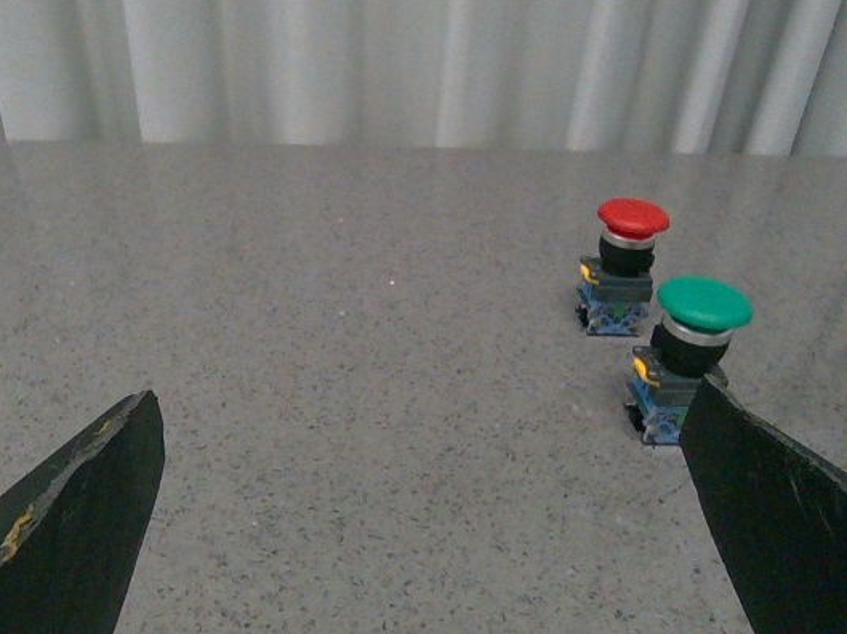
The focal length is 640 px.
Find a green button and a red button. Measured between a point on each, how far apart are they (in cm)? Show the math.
Green button: pixel (702, 303), depth ≈ 28.0 cm
Red button: pixel (631, 218), depth ≈ 35.2 cm
Difference across the image ≈ 4.3 cm
Depth difference = 35.2 - 28.0 = 7.2 cm
Straight-line distance = √(difference across the image² + depth difference²) = √(4.3² + 7.2²) = 8.4 cm
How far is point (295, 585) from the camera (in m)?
0.237
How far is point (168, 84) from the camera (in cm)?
65.3
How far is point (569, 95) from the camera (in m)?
0.660
